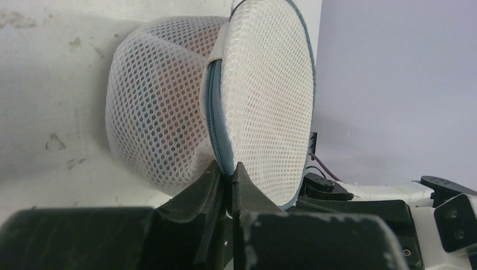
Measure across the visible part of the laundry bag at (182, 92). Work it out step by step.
True span ≈ 17.7 cm
Edge pixels: (108, 84), (312, 107)
Span in pixels = √((312 - 108)² + (107 - 84)²) = 205 px
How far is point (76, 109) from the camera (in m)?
0.180
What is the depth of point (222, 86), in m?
0.122
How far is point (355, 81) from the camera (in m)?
0.664
